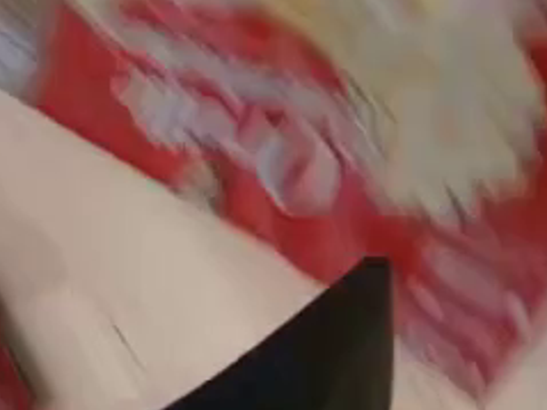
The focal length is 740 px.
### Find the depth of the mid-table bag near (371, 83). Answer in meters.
about 0.152 meters

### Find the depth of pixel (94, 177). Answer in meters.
about 0.213 meters

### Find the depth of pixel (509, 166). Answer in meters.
about 0.143 meters

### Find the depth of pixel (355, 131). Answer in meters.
about 0.157 meters

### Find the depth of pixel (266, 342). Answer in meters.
about 0.080 meters

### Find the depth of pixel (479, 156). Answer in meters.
about 0.145 meters

